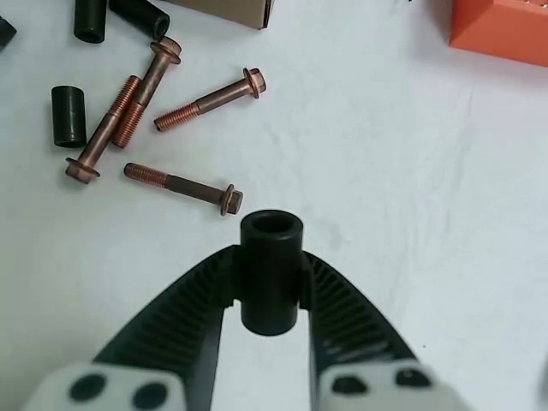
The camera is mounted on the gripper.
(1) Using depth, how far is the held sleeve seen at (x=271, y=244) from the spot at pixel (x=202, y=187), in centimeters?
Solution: Close to 12.5 cm.
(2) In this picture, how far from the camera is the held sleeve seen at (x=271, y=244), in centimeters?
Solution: Roughly 12.3 cm from the viewpoint.
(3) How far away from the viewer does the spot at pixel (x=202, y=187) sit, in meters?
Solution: Somewhere near 0.237 m.
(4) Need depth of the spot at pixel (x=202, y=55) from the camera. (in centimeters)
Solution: That's 25.6 cm.
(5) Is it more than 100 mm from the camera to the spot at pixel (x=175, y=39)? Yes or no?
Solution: Yes.
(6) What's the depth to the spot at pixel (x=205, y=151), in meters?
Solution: Maybe 0.250 m.
